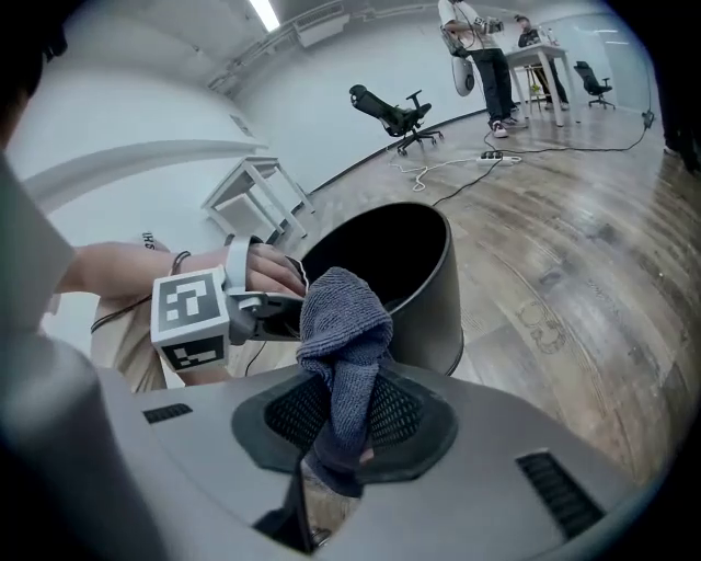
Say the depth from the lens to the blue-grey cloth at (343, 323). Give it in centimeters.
8.7 cm or so.
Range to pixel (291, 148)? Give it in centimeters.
273.0 cm.
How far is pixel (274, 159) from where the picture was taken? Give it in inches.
It's roughly 55.5 in from the lens.
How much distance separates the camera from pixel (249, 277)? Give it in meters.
Its depth is about 0.150 m.
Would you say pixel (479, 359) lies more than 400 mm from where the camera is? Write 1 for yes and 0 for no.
0
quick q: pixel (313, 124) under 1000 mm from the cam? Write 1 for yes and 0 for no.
0
